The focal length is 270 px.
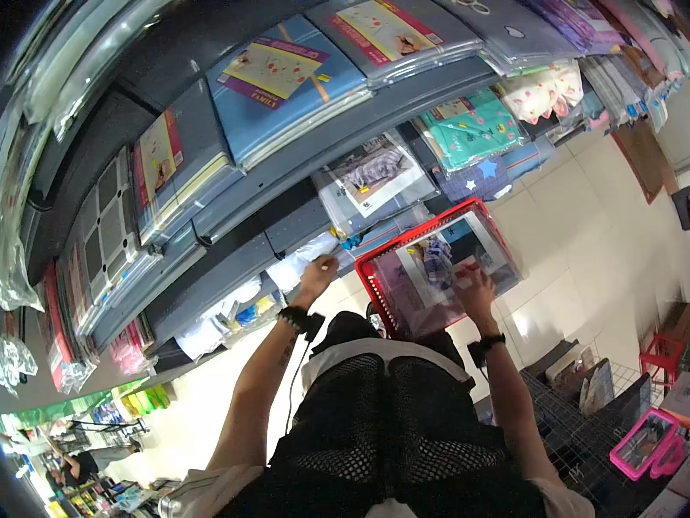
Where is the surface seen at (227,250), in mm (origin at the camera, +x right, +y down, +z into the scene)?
(-359, -27, 751)

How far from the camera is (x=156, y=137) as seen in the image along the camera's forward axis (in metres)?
0.410

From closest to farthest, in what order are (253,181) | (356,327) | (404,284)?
(253,181)
(404,284)
(356,327)

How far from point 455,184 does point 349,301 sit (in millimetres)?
901

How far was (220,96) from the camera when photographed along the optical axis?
1.260 feet

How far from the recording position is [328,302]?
1.484 m

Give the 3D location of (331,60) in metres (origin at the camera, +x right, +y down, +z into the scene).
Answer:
(-0.028, -0.326, 0.346)

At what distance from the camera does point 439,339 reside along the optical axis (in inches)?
32.47

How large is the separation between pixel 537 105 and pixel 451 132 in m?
0.346

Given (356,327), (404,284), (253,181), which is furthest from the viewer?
(356,327)

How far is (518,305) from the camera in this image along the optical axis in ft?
4.464

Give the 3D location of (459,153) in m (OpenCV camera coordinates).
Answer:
(0.301, -0.282, 0.619)

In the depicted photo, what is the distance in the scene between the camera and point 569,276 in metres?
1.366

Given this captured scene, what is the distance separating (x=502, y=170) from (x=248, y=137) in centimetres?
94.2

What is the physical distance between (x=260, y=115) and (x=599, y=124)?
2264mm

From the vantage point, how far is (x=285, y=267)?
3.378ft

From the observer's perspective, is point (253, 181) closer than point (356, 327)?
Yes

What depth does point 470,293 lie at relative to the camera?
2.029 feet

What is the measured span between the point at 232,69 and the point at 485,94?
69.7 centimetres

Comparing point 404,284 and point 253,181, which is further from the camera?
point 404,284

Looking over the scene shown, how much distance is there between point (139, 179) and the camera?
410 mm

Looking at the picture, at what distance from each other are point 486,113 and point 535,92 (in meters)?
0.203
